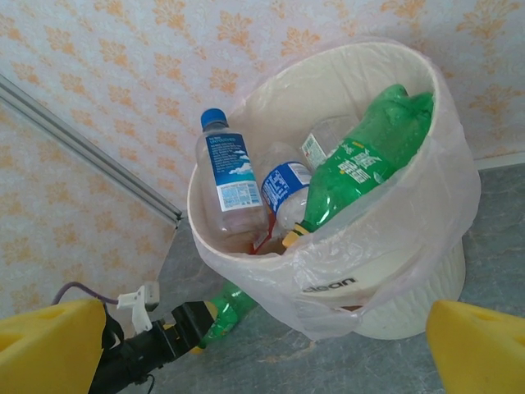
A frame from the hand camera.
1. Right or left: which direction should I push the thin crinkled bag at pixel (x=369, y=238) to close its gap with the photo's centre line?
left
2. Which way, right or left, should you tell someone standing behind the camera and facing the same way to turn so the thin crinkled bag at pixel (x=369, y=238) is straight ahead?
right
